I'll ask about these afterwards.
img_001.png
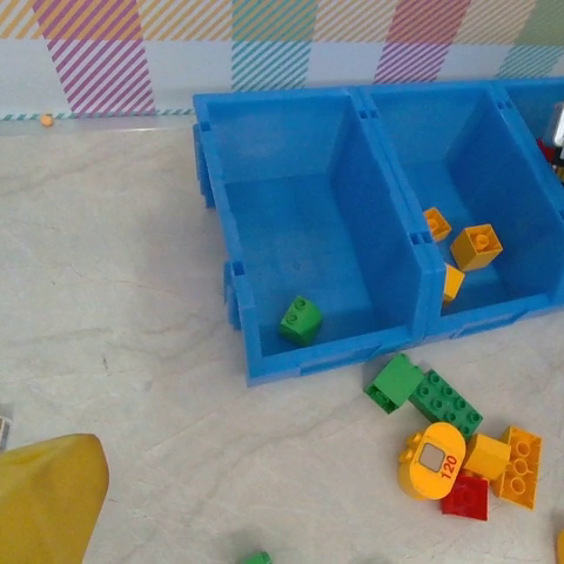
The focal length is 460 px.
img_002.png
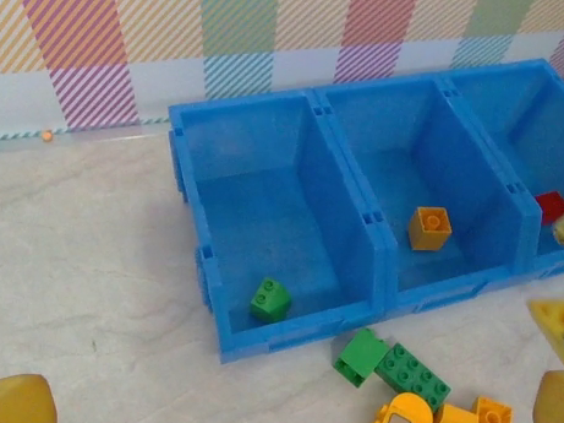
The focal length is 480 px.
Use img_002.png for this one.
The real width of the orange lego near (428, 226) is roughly 4.4 cm.
